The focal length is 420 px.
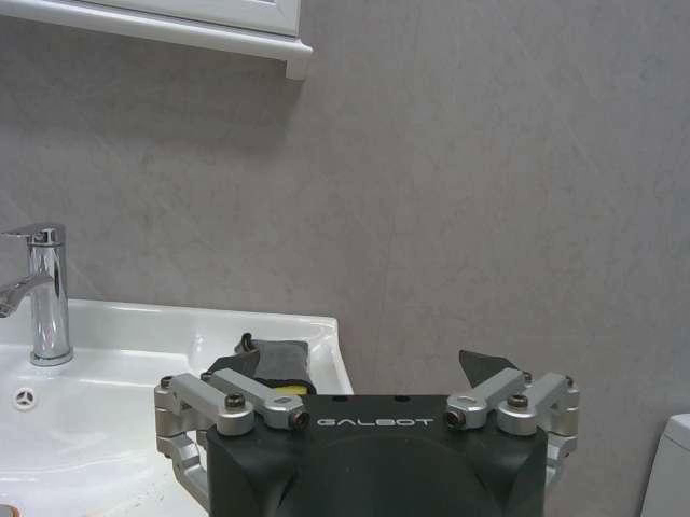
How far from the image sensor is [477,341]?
741mm

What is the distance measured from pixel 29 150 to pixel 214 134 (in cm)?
25.6

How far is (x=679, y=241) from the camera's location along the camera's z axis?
2.484ft

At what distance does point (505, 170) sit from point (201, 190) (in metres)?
0.488

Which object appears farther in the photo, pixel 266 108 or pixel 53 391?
pixel 266 108

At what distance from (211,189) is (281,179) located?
10.6 cm

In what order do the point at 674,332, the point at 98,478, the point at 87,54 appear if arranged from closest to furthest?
the point at 98,478 → the point at 87,54 → the point at 674,332

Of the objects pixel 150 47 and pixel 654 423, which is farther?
pixel 654 423

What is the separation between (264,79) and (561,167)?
19.90 inches

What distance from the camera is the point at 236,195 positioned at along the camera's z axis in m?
0.633

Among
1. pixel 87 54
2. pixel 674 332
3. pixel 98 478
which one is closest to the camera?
pixel 98 478

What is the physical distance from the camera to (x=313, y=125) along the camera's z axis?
0.631 metres

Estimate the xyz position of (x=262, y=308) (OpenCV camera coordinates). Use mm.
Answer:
(-126, 76, 672)

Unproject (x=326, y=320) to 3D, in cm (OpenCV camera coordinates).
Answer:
(-2.3, 9.5, 67.1)

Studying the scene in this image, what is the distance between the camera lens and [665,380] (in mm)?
811

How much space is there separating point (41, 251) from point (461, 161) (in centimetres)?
61.4

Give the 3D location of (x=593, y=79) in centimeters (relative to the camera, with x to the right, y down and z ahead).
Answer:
(41.7, -30.2, 67.8)

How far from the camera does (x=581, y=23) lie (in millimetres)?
658

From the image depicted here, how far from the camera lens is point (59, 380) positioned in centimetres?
53.1

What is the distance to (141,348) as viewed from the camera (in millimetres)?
624

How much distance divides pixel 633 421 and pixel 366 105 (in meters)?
0.803

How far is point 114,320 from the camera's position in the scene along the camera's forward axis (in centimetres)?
61.6

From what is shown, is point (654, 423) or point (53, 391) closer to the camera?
point (53, 391)
